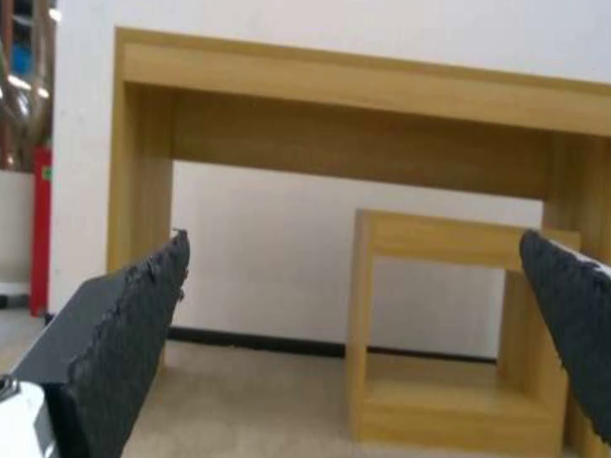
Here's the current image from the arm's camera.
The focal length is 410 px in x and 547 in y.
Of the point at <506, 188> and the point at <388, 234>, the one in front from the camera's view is the point at <388, 234>.
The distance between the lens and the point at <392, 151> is 1.3 m.
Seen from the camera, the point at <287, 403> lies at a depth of 1.2 m.
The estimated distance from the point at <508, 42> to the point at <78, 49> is 1.7 m.
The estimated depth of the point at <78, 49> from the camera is 1.6 m.
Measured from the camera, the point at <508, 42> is 1.6 m away.
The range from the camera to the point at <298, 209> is 1.6 m.
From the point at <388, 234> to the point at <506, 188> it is 0.6 m.
